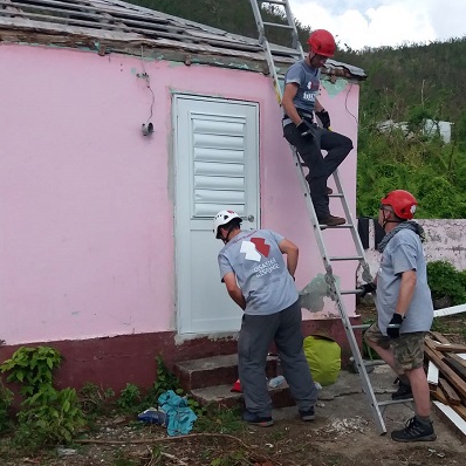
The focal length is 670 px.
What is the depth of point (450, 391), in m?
6.19
